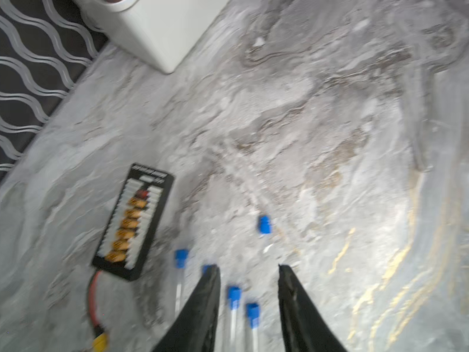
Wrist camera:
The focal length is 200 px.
The forward offset of the test tube at x=181, y=254 from the gripper's fingertips along the tool axis is 12.5 centimetres.
The forward offset of the blue stopper at x=253, y=308 from the gripper's fingertips along the tool axis is 7.6 centimetres.
The forward offset of the yellow connector at x=98, y=340 from the gripper's fingertips along the tool axis is 6.6 centimetres.
Aligning the TCP with the test tube at x=181, y=254 requires a shift to the left.
The yellow connector at x=98, y=340 is positioned to the gripper's left.
